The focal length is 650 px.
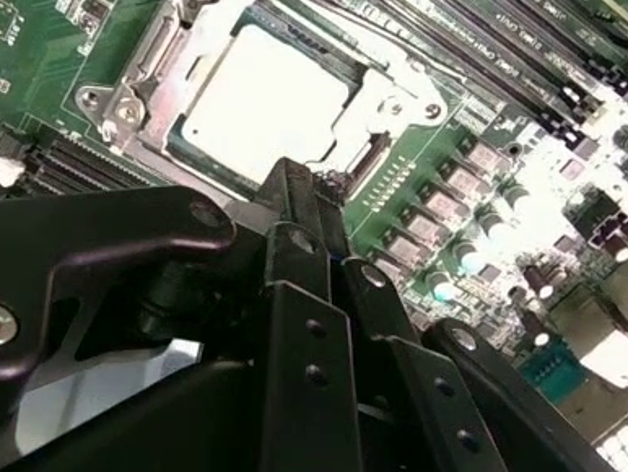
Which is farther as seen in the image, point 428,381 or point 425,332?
point 425,332

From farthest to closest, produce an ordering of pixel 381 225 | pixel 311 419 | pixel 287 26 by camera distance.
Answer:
pixel 381 225 > pixel 287 26 > pixel 311 419

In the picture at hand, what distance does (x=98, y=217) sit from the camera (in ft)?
0.310

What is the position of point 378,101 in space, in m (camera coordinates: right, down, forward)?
(0.019, -0.041, 0.201)

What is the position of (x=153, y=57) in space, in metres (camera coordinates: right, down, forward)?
(-0.048, -0.053, 0.188)

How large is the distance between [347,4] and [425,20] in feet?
0.079

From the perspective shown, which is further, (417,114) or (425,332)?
(417,114)

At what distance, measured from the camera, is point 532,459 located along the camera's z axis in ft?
0.336

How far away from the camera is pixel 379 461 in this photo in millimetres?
86

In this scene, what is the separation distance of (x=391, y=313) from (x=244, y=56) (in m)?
0.104

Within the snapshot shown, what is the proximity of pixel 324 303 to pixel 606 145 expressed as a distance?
15.9 cm

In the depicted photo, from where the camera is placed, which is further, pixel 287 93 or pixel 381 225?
pixel 381 225

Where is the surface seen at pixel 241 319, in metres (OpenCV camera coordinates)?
(-0.012, 0.014, 0.108)

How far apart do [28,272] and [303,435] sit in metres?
0.039

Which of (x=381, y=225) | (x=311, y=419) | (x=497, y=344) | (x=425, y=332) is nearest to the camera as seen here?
(x=311, y=419)

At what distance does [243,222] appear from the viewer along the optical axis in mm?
127

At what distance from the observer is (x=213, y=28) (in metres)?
0.186

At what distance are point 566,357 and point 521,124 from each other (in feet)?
0.324

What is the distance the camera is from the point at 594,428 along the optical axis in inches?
9.60

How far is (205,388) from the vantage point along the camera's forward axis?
8.2 cm

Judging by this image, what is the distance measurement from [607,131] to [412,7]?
6.9cm

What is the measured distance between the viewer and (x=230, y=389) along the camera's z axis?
84mm

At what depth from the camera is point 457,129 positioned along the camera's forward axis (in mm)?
216
